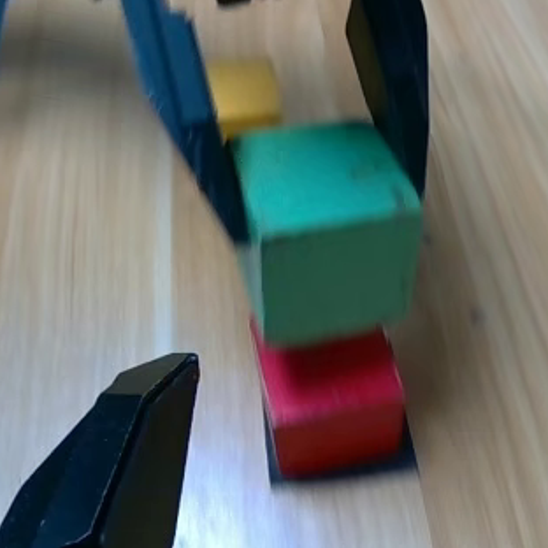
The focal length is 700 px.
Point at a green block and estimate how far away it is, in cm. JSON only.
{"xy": [332, 206], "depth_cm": 16.7}
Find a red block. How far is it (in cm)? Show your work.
Position in the image: (332, 392)
Edge pixels: (265, 403), (398, 376)
Apparent size = √((398 - 265)² + (403 - 376)²) = 136 px
Physical size ≈ 3.9 cm
Distance = focal length · physical size / apparent size = 700 · 3.9 / 136 = 20.1 cm
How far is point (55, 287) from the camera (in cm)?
25.5
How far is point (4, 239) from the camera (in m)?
0.266
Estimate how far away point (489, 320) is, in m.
0.256
